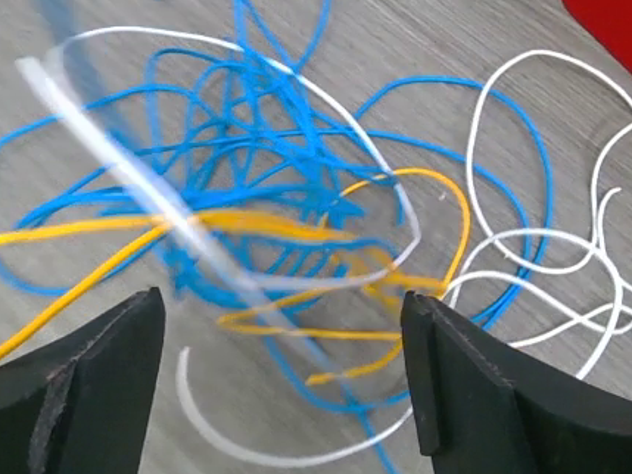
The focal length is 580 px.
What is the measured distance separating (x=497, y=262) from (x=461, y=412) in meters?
0.136

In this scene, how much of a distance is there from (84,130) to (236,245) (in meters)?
0.081

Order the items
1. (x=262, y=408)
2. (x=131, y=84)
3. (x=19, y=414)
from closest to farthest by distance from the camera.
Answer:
1. (x=19, y=414)
2. (x=262, y=408)
3. (x=131, y=84)

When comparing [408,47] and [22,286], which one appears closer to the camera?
[22,286]

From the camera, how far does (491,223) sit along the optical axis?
0.778 ft

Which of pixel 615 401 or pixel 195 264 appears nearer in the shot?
pixel 615 401

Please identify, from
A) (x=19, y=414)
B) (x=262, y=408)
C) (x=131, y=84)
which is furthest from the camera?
(x=131, y=84)

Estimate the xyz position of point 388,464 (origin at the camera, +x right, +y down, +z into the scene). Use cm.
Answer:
(2.7, 8.4, 21.3)

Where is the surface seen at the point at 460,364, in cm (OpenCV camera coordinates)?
(2.7, 2.4, 10.8)

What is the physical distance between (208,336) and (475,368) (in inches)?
5.54

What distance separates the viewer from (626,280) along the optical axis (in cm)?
23.4

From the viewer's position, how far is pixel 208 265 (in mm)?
226

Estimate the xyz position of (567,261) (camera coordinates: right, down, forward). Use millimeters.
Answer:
(101, 10, 235)

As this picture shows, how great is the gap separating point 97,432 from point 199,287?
0.417 feet

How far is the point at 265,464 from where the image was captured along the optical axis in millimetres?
211

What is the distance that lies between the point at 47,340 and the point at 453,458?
16.7 centimetres

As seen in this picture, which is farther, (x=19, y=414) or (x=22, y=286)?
(x=22, y=286)

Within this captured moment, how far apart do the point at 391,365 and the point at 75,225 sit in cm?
13.6

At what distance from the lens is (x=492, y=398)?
0.090 meters

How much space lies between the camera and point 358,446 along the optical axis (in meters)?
0.214

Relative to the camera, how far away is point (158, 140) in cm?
23.8

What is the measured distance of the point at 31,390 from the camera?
0.263 ft

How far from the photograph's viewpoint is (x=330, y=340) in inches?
8.76
